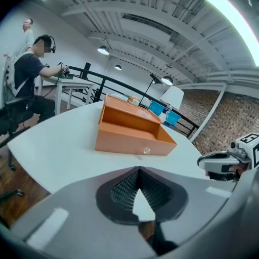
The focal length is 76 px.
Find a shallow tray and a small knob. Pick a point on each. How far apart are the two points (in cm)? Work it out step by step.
Shallow tray: at (144, 132), depth ≈ 31.4 cm
Small knob: at (147, 150), depth ≈ 18.7 cm
Offset in the image plane ≈ 3.9 cm
Depth offset = 31.4 - 18.7 = 12.7 cm
Distance = sqrt(offset in the image plane^2 + depth offset^2) = sqrt(3.9^2 + 12.7^2) = 13.3 cm
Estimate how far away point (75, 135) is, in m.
0.15
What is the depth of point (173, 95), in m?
0.64
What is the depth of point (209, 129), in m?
1.77
